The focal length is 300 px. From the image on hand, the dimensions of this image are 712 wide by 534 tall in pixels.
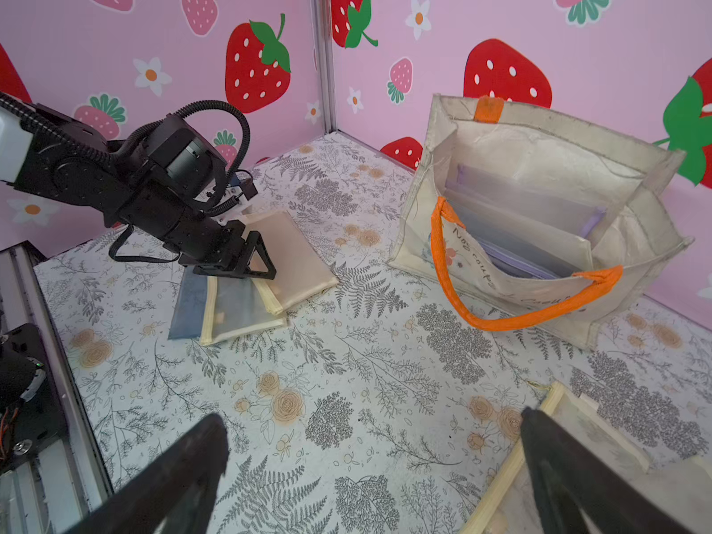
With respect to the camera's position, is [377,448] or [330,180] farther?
[330,180]

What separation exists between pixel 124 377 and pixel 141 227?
209 mm

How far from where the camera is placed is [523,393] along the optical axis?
0.398m

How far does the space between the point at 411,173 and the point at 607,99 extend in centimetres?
39.4

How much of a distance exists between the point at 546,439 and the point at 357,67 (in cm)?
85.6

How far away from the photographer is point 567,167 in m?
0.410

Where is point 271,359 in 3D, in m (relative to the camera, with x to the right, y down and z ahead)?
(-0.120, 0.123, 0.438)

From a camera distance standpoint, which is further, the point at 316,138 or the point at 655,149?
the point at 316,138

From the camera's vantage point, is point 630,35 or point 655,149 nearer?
point 655,149

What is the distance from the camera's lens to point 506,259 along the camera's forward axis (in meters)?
0.390

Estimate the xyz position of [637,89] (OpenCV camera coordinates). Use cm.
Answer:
(40.3, -23.7, 40.1)

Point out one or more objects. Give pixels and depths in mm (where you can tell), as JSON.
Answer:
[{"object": "canvas bag", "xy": [542, 295], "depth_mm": 310}, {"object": "cream-edged mesh pouch", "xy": [237, 318]}, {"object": "tan pencil pouch", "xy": [295, 264], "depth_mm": 547}]

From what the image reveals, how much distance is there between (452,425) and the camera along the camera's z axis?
37.7 centimetres

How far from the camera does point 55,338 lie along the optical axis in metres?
0.474

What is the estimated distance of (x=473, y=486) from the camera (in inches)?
13.26

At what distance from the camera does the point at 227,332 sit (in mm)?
466

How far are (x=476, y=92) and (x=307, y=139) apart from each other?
517 mm

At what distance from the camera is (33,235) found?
595 millimetres
